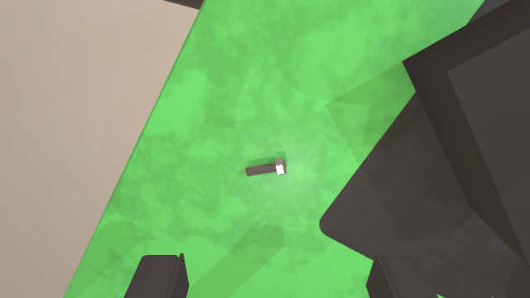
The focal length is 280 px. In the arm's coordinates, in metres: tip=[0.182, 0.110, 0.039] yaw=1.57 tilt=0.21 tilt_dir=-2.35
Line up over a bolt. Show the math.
Bolt: at (267, 168)
Spot straight below the gripper: (289, 180)
Gap right in the picture ≈ -0.012 m
Gap up in the picture ≈ 0.011 m
Picture right, in the arm's axes = (cos(yaw), sin(yaw)) = (cos(1.57), sin(1.57)) = (0.001, 1.000)
Picture up, in the arm's axes = (-sin(yaw), cos(yaw)) = (-1.000, 0.001)
Move = gap right * picture right + gap up * picture up = -0.012 * (0.001, 1.000) + 0.011 * (-1.000, 0.001) = (-0.011, -0.012) m
New position = tip + move = (0.182, 0.110) + (-0.011, -0.012) = (0.171, 0.098) m
Length of the move = sqrt((-0.011)^2 + (-0.012)^2) = 0.016 m
Lined up already (within 0.02 m)? 0.016 < 0.02, so yes
